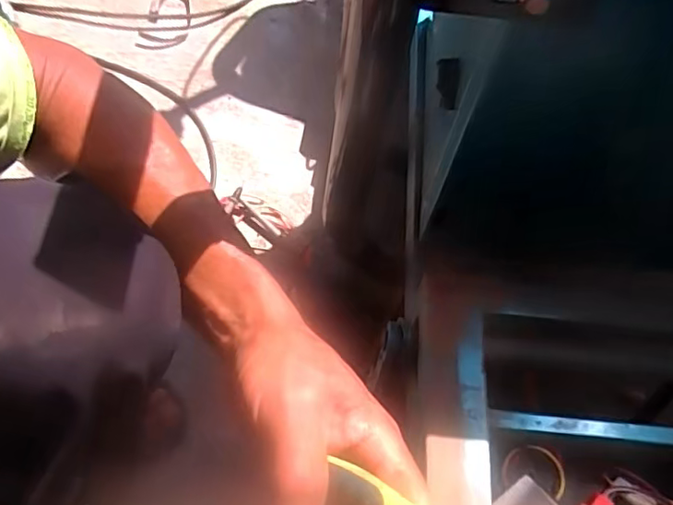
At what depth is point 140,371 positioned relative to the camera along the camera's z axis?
24.5cm

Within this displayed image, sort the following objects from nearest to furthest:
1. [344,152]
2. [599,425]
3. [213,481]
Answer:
[599,425] < [213,481] < [344,152]

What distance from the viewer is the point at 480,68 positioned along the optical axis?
0.44 metres

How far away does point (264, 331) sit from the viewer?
286 mm

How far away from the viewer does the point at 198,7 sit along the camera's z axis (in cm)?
93.3

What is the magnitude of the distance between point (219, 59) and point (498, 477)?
0.72 m

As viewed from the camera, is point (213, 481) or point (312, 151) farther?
point (312, 151)

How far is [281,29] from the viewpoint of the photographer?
0.97 m

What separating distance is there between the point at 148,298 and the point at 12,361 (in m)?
0.06

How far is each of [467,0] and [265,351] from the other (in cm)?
21.2

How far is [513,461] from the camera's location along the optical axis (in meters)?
0.43

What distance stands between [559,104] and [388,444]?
11.77 inches

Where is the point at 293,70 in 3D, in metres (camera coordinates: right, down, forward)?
(-0.072, -0.279, 0.933)

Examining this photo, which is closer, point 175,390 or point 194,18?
point 175,390

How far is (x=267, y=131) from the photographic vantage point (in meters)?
0.87

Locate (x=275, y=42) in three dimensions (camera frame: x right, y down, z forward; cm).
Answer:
(-10.3, -33.0, 95.8)

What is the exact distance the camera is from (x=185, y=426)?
2.086 ft

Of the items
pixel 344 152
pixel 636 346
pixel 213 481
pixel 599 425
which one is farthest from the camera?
pixel 344 152

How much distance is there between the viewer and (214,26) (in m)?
0.93

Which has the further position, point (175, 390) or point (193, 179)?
point (175, 390)

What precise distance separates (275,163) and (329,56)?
22.7cm

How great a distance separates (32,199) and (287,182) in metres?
0.61

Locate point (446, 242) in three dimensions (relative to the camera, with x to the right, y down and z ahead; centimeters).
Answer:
(10.2, -0.7, 56.3)
